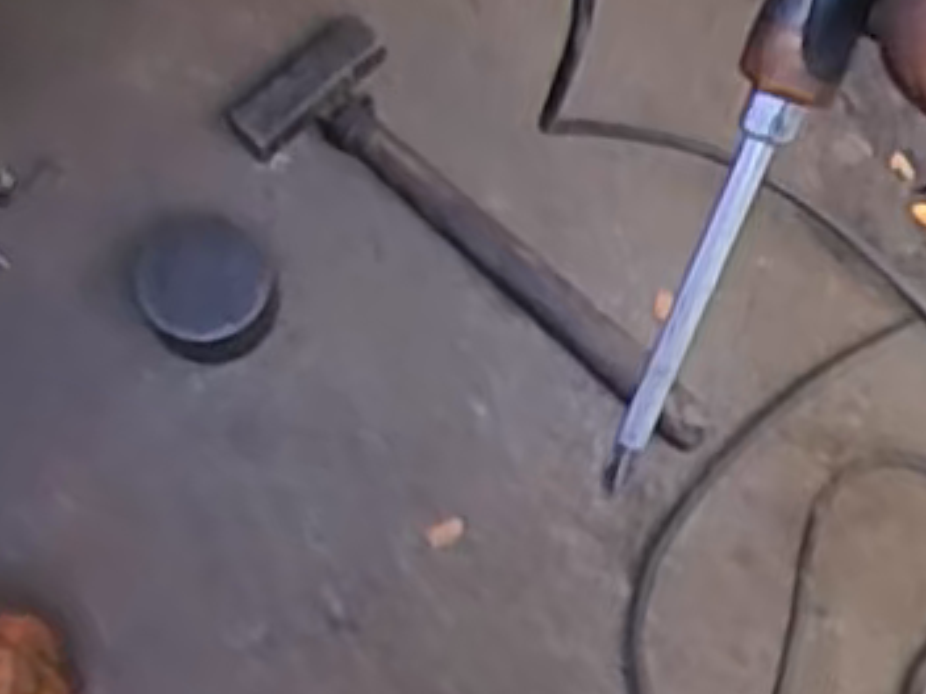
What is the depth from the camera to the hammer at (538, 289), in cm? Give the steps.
Opposite edges: (318, 23), (683, 450)
Physical size parallel to the image plane ~ 25.7 cm
Apparent size = sqrt((683 - 318)**2 + (450 - 23)**2) = 562 px
Focal length ~ 1540 px
Depth = focal length * physical size / apparent size = 1540 * 25.7 / 562 = 70.4 cm
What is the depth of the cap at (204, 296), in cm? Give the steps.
Opposite edges: (204, 210), (204, 363)
Physical size parallel to the image plane ~ 6.9 cm
Apparent size = 363 - 210 = 153 px
Depth = focal length * physical size / apparent size = 1540 * 6.9 / 153 = 69.5 cm
